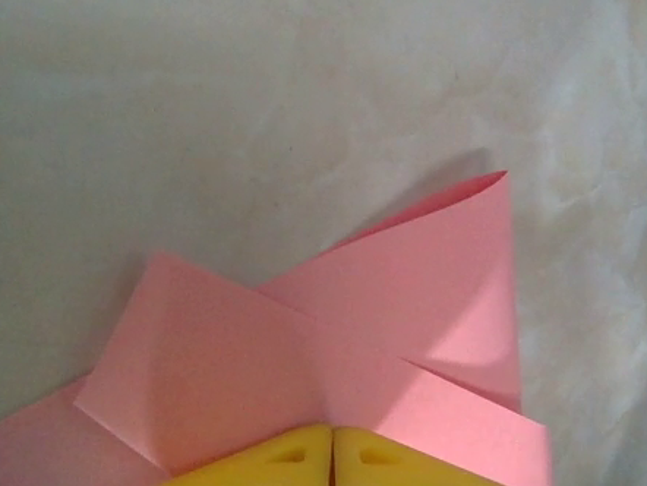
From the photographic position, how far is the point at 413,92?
0.09 meters

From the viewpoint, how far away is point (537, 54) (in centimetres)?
10.9

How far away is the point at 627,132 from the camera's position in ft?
0.45

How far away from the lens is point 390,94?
8.8 centimetres

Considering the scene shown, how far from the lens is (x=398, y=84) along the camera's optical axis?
88mm

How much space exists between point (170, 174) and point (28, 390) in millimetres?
29

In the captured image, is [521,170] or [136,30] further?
[521,170]

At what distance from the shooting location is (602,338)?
15.1 centimetres

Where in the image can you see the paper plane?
[382, 313]

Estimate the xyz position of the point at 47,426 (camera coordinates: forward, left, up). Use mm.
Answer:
(66, 32, -21)

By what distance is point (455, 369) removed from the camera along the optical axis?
0.357ft

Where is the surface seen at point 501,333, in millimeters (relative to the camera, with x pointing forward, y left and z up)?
(115, -36, -18)

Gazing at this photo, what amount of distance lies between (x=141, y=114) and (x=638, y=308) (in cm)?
15.0

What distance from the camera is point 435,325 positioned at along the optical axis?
102mm

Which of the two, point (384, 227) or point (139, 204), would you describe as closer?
point (139, 204)

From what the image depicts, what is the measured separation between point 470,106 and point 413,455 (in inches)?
2.30
